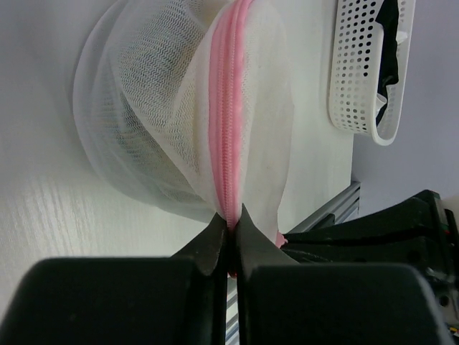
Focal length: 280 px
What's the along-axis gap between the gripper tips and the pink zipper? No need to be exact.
0.03m.
